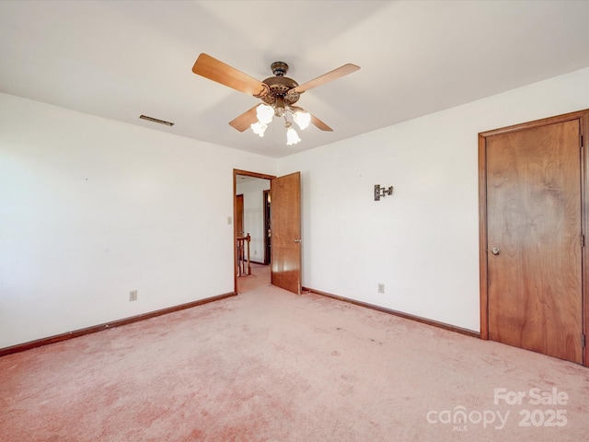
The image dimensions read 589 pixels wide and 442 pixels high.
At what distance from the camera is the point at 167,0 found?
1359 mm

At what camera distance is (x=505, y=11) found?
146 centimetres

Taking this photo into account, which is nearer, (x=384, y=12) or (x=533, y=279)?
(x=384, y=12)

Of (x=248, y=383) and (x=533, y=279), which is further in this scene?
(x=533, y=279)

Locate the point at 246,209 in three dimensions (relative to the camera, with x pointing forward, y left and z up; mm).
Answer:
(7391, 1453, 346)

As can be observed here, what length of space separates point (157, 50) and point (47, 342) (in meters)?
3.02

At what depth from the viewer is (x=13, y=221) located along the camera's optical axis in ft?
7.88

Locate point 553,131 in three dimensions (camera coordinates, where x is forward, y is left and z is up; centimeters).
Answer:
(219, -230, 80)

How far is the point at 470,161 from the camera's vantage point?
2.62 meters

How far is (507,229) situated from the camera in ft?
7.89

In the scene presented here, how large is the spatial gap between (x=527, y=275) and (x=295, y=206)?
2.97 metres

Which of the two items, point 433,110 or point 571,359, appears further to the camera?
point 433,110

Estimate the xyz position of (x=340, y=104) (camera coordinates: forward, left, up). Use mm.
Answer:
(2594, -490, 1228)

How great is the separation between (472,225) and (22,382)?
13.9ft

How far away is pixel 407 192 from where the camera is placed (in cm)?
310

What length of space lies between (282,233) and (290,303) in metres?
1.28

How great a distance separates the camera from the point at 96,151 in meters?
2.87

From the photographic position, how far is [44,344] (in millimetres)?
2512

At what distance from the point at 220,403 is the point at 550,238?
10.0 feet

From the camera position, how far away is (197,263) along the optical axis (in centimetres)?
373

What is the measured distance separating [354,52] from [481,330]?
2875 mm

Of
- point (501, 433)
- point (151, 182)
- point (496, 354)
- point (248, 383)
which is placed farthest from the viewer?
point (151, 182)

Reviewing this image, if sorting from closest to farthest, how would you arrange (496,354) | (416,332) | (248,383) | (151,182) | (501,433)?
(501,433), (248,383), (496,354), (416,332), (151,182)
